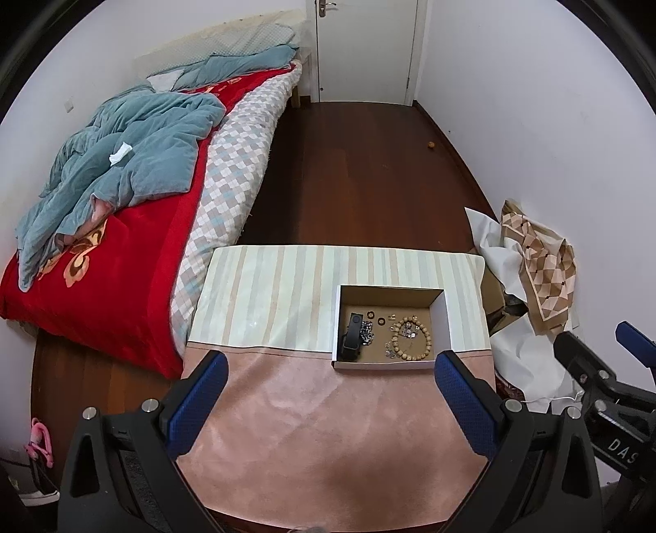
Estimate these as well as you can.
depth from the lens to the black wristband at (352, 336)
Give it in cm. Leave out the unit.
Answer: 37.3
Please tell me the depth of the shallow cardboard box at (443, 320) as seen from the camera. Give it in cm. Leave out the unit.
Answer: 37.9
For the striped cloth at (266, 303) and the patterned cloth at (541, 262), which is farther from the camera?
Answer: patterned cloth
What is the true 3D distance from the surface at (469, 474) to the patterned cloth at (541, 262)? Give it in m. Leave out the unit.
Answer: 0.751
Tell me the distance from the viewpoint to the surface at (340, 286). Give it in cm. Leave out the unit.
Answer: 39.7
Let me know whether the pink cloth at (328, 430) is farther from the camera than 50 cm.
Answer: No
